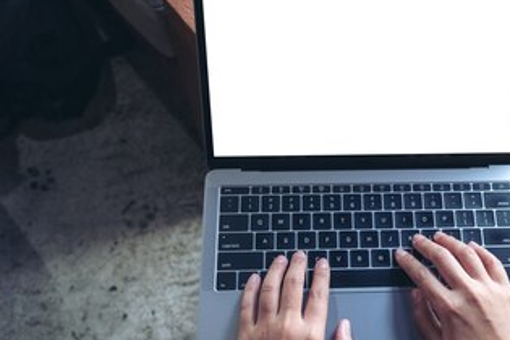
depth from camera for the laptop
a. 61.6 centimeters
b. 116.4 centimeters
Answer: b
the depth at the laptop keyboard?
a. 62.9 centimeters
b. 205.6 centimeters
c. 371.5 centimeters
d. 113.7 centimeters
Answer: d
